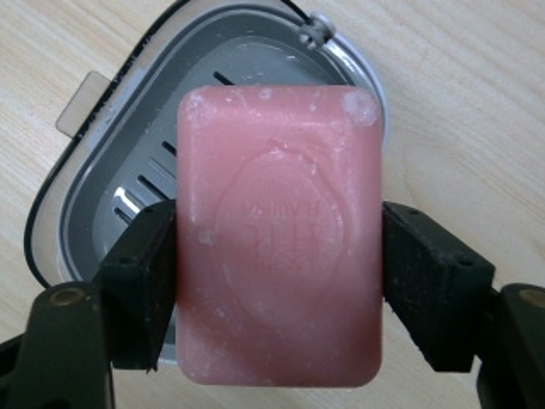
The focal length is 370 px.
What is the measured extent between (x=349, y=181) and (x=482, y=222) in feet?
0.37

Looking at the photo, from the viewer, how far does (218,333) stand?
0.09m

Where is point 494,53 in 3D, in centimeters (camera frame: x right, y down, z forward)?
(9.4, -6.4, 16.3)

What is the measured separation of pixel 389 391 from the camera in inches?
6.96

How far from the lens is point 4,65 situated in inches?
6.68

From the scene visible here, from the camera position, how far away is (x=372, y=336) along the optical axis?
8.9cm

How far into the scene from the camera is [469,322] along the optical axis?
7.3 cm

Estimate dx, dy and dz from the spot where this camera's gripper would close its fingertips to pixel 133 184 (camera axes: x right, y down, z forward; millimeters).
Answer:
(-55, -14, 29)

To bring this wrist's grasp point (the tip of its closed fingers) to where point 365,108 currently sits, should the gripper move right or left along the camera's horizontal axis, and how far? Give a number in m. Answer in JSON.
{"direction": "right", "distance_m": 0.021}

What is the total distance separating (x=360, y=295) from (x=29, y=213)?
16.6 centimetres

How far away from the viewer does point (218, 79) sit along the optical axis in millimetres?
137

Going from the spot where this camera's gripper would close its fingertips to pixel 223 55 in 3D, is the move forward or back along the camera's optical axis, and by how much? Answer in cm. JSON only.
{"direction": "forward", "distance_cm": 2.2}

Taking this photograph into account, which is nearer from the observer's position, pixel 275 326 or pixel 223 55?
pixel 275 326

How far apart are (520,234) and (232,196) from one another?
0.477 ft

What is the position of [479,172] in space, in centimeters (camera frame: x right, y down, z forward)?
(9.0, -1.4, 16.7)

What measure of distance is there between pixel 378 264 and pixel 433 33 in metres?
0.12

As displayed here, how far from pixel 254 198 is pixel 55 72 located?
0.14 m

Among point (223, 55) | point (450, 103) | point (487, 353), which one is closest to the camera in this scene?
point (487, 353)

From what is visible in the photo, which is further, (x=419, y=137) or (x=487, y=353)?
(x=419, y=137)

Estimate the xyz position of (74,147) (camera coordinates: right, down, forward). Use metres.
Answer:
(-0.096, -0.027, 0.171)

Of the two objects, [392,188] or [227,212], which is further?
[392,188]

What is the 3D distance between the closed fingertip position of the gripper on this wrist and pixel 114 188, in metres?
0.07

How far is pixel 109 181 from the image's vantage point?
0.14m

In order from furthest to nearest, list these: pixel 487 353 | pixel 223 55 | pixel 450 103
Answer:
1. pixel 450 103
2. pixel 223 55
3. pixel 487 353

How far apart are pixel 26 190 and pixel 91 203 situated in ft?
0.20

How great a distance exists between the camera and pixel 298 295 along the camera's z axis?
0.09m

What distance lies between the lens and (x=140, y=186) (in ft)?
0.46
